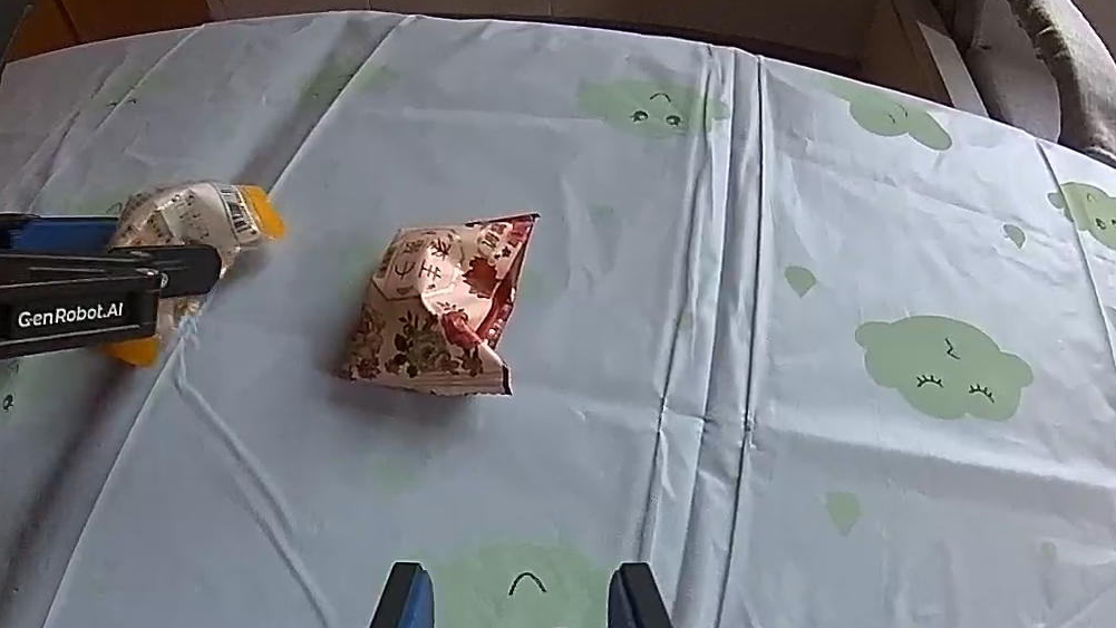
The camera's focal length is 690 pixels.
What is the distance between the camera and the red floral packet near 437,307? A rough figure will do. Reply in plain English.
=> Depth: 20 centimetres.
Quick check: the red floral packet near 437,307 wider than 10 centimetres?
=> Nope
